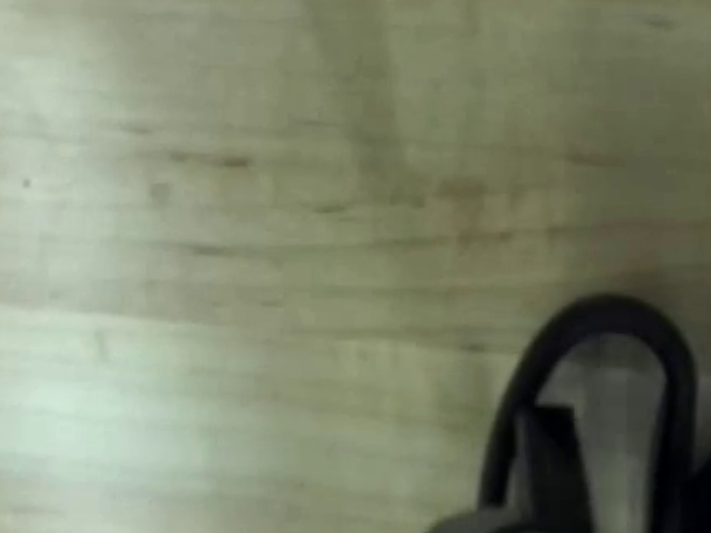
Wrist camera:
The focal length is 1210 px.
Query: From this vantage point, how far off is the spot at [442, 73]?
Result: approx. 0.184 metres
Query: Is the spot at [243, 81] less than 0.08 metres from the camera? True or false?
Result: false
Query: camera to the spot at [131, 495] distance pls
Result: approx. 0.202 metres
Query: Depth of the spot at [332, 385] from the viewer?
Result: approx. 0.193 metres
Query: Tell me if the spot at [345, 375] is nearer to the camera than 0.29 metres. True or false?
Result: true
Query: What's the distance between the spot at [243, 81] and the spot at [345, 375]?
Result: approx. 0.048 metres
